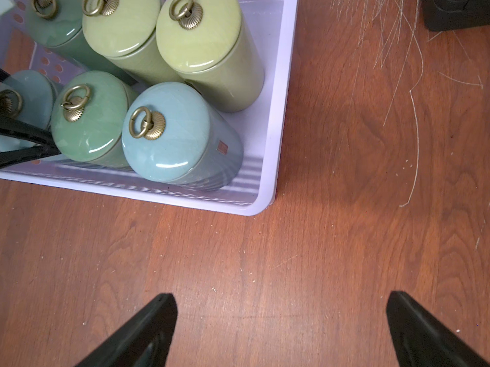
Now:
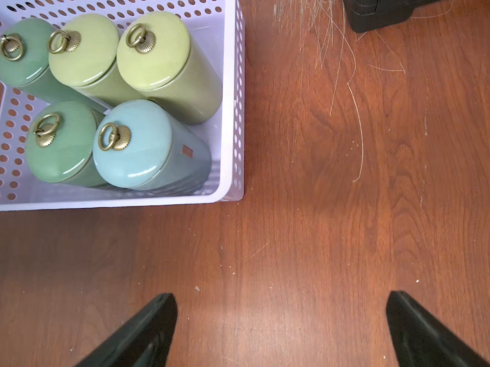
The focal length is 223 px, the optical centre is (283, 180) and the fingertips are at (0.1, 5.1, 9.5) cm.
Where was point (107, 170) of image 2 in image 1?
[136, 158]
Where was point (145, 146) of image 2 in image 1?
[179, 138]
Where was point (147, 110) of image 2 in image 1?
[184, 96]
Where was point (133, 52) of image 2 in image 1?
[175, 25]
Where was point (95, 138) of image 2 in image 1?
[125, 120]
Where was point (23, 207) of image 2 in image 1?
[46, 184]
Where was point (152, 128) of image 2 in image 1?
[189, 119]
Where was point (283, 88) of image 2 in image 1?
[333, 85]
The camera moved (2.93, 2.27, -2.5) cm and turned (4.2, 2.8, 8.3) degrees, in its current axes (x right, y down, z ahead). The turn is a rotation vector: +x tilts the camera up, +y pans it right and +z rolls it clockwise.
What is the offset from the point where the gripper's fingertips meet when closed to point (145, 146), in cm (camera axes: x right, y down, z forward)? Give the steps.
In image 1: (179, 138)
Lens distortion: small
With the camera's turn undone = (179, 138) rotated by (-4.2, -2.8, -8.3) degrees = (162, 170)
Shift in y = 170 − 146 = 24 px
Pixels from centre = 170 − 180 = -10 px
Depth = (focal length × move down − pixels from centre × move ahead) ÷ shift = (223 × 2.27 − (-10) × (-2.5)) ÷ 24 = (506.21 − 25) ÷ 24 = 481.21 ÷ 24 = 20.1 cm
Right of the camera ≈ -12.5 cm
Down from the camera ≈ -2.9 cm
From the fingertips = (right, down, depth) − fingertips = (-12.5, -2.9, 20.1) − (0.1, 5.1, 9.5) = (-12.6, -8.0, 10.6) cm
If I closed now, would that point be between the fingertips? no
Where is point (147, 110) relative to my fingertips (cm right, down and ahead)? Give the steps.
In image 1: (184, 96)
Lens distortion: small
With the camera's turn undone = (184, 96) rotated by (-4.2, -2.8, -8.3) degrees = (163, 128)
Shift in y = 128 − 110 = 18 px
Pixels from centre = 128 − 180 = -52 px
Depth = (focal length × move down − pixels from centre × move ahead) ÷ shift = (223 × 2.27 − (-52) × (-2.5)) ÷ 18 = (506.21 − 130) ÷ 18 = 376.21 ÷ 18 = 20.9 cm
Right of the camera ≈ -12.8 cm
Down from the camera ≈ -6.1 cm
From the fingertips = (right, down, depth) − fingertips = (-12.8, -6.1, 20.9) − (0.1, 5.1, 9.5) = (-12.9, -11.2, 11.4) cm
If I closed now, would that point be between the fingertips? no
